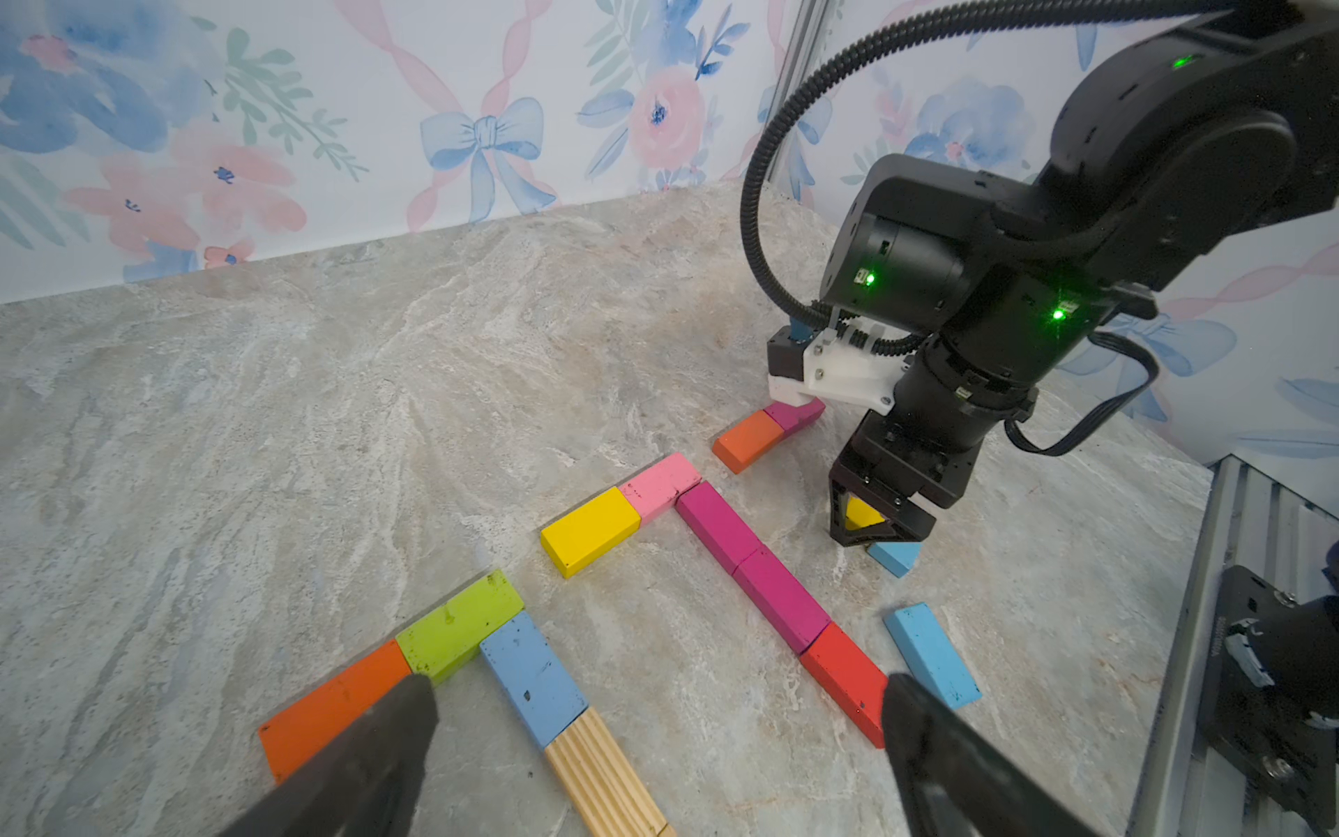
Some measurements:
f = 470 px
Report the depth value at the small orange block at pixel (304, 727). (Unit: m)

0.215

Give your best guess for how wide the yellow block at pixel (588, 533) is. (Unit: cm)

3.3

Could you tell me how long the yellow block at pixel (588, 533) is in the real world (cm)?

6.1

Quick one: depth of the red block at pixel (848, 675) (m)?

0.278

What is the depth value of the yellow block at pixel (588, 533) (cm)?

30.5

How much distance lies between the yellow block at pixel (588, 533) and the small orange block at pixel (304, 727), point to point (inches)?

6.3

